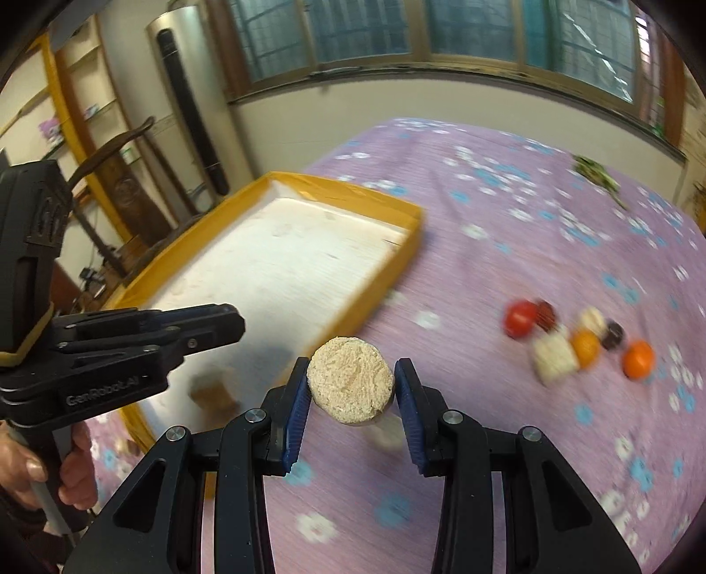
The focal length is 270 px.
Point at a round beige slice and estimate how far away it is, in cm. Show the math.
Pixel: (351, 381)
Opposite edges: (315, 402), (383, 358)
Size in the image = sqrt((383 - 315)**2 + (402 - 358)**2) = 81 px
Physical size ~ 3.1 cm
Distance from the camera = focal length * physical size / size in the image = 270 * 3.1 / 81 = 10.3 cm
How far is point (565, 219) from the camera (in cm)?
26.3
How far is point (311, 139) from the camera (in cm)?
146.2
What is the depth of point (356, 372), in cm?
10.1
